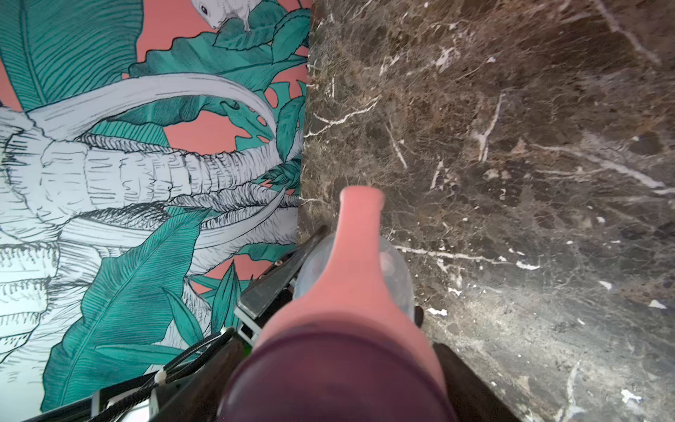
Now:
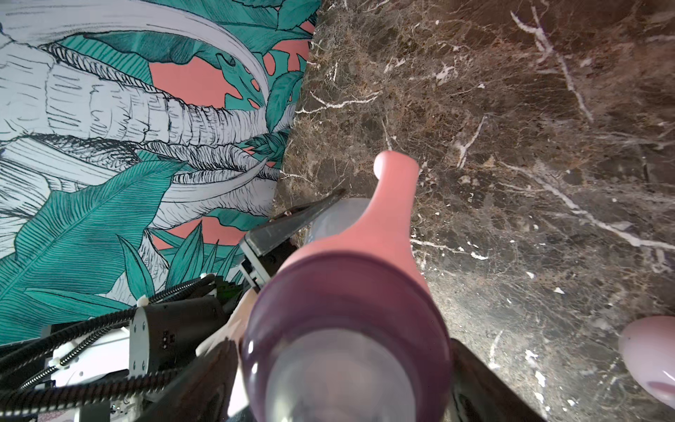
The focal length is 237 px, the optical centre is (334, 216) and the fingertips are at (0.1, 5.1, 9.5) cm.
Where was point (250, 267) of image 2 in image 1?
[249, 331]
